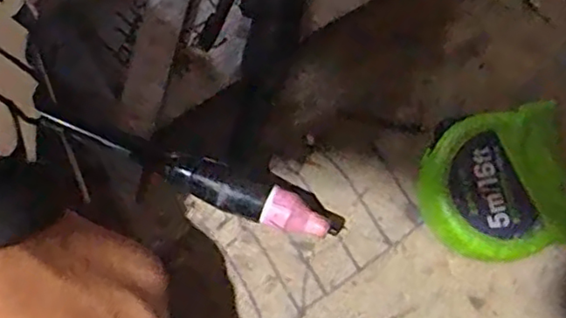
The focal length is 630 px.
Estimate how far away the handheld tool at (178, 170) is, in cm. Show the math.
Edge pixels: (37, 110), (330, 231)
True size parallel to the image plane ≈ 14.9 cm
Apparent size = √((330 - 37)² + (231 - 110)²) = 317 px
Depth = focal length × true size / apparent size = 630 × 14.9 / 317 = 29.6 cm
